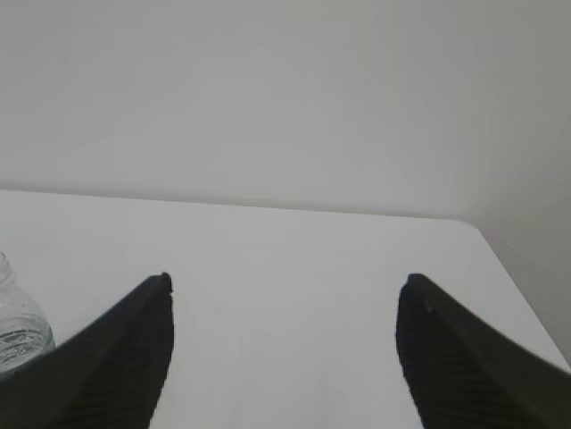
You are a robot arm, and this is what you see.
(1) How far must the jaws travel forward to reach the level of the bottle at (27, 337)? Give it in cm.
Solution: 14.9 centimetres
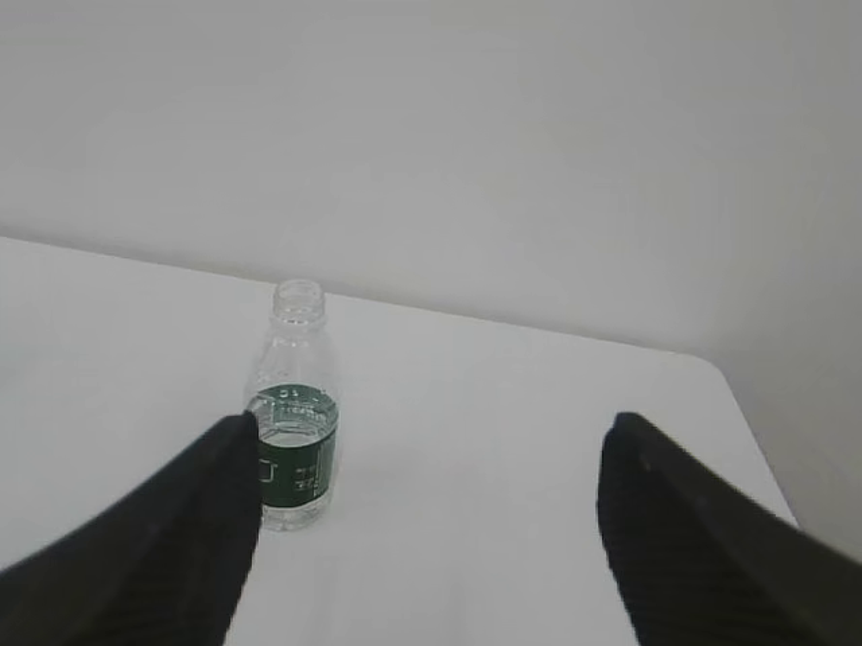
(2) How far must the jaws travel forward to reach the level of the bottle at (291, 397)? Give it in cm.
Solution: 23.7 centimetres
